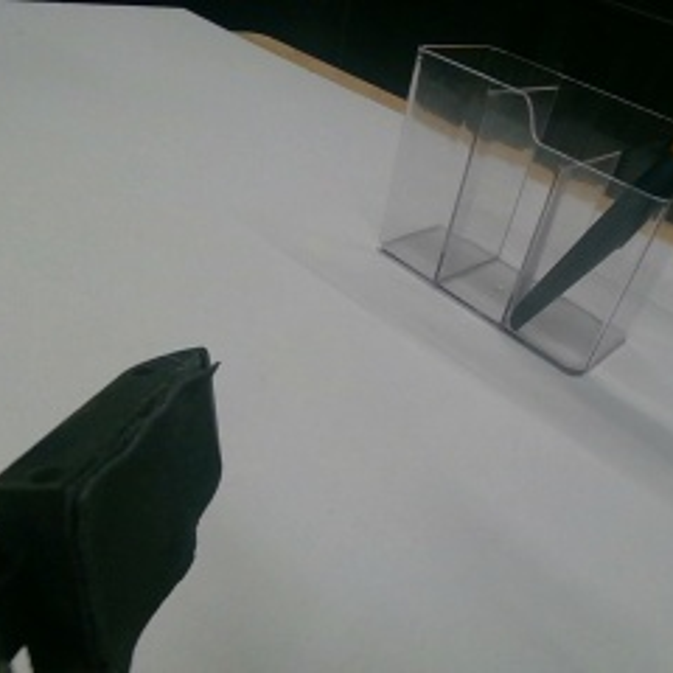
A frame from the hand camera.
How wide does the holder measure?

12.5 cm

